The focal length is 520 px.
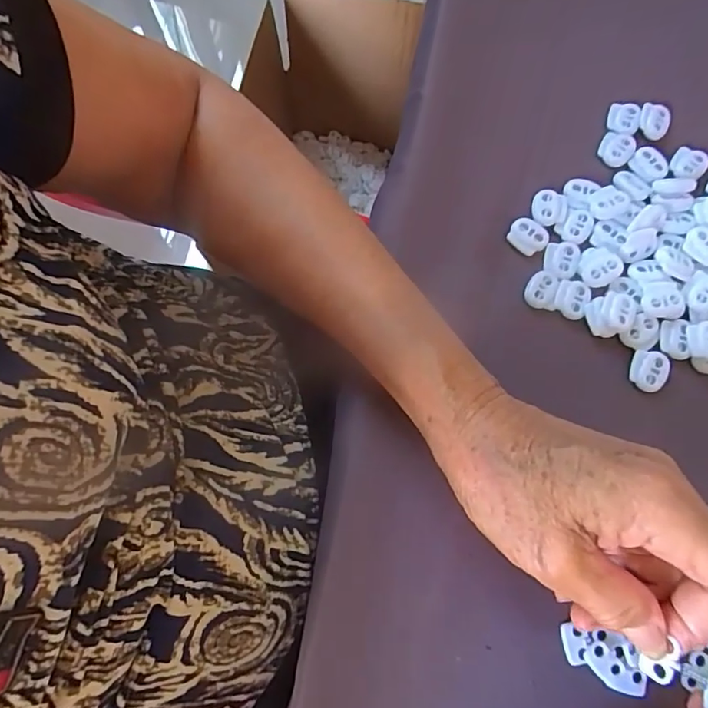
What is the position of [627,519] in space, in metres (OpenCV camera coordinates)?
(0.094, 0.057, 0.177)

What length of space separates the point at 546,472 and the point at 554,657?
11.6 centimetres

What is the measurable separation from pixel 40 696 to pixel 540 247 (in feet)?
0.991

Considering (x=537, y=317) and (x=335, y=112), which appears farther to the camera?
(x=335, y=112)

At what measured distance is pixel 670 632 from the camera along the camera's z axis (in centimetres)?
19.7

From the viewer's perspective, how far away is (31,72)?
178 millimetres

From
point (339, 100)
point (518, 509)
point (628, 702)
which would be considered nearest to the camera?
point (518, 509)

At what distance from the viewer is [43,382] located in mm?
164

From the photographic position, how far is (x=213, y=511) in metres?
0.246

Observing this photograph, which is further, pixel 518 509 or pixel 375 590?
pixel 375 590

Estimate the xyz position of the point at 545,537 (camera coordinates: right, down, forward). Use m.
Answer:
(0.070, 0.067, 0.187)

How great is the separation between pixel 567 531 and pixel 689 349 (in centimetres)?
15.1

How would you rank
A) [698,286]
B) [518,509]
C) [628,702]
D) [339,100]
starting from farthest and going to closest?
[339,100], [698,286], [628,702], [518,509]

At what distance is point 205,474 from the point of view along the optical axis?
0.807 feet

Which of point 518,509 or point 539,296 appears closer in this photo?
point 518,509

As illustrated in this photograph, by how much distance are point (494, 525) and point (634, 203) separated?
210 mm

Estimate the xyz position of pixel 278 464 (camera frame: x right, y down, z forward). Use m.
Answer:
(-0.041, 0.059, 0.278)

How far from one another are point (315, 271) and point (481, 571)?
170 mm

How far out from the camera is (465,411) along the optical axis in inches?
8.18

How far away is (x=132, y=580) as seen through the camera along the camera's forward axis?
207 millimetres

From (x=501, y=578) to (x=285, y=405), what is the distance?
0.147 m

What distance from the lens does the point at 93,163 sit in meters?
0.223

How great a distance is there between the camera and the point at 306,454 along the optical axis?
296mm
